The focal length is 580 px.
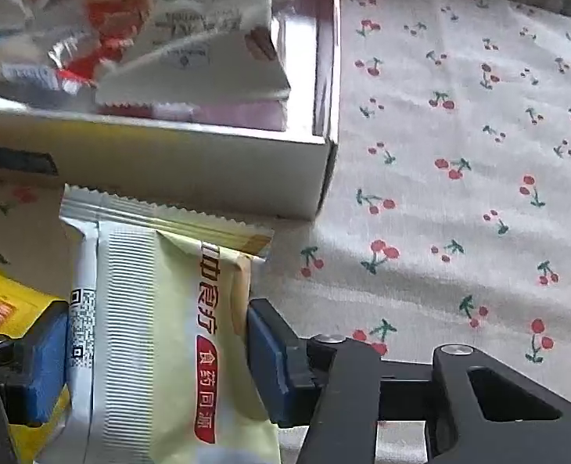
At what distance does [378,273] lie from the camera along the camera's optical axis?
23.0 cm

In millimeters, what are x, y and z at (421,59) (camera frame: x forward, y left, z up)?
(317, -81, 95)

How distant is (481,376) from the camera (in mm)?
88

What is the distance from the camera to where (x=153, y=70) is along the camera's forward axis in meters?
0.226

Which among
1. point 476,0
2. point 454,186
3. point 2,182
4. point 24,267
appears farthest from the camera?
point 476,0

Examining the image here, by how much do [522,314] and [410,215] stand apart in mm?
66

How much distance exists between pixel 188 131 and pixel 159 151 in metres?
0.017

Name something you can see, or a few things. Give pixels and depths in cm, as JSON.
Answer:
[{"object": "pale cream-and-silver snack packet", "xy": [171, 338], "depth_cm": 12.6}]

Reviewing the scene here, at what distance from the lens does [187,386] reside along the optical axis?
12.2 centimetres

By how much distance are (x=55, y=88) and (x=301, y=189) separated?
0.418 ft

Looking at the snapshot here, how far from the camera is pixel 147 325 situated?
0.415 feet

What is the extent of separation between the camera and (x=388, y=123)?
285mm

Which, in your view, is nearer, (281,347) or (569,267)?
(281,347)

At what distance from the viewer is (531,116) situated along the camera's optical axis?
0.980ft

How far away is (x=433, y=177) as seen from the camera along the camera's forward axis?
0.266 metres

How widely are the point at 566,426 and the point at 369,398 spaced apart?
29 millimetres

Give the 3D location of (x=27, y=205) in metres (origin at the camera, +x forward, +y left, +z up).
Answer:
(0.234, 0.110, 0.010)

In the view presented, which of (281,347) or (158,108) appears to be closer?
(281,347)
